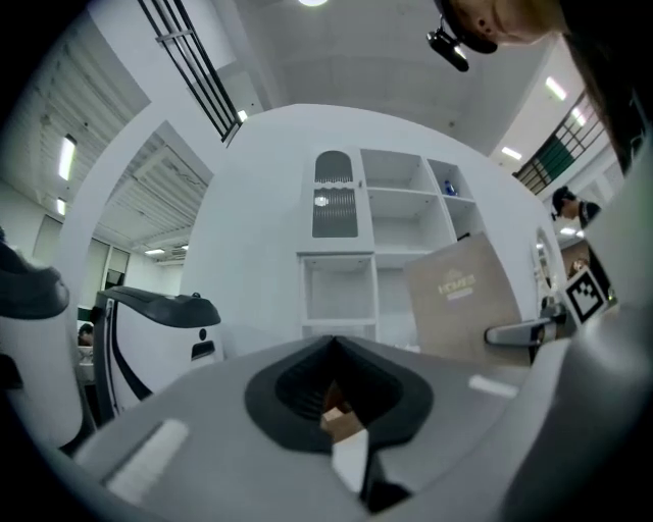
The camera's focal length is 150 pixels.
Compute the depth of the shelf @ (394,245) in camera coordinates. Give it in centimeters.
86 centimeters.
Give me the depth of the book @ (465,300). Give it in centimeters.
20 centimeters.
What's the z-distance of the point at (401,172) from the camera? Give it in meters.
0.93 meters.
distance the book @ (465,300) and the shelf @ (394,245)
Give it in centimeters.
70 centimeters.
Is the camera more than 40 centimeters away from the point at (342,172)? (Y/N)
Y.
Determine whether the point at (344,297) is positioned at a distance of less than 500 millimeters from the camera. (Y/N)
N.
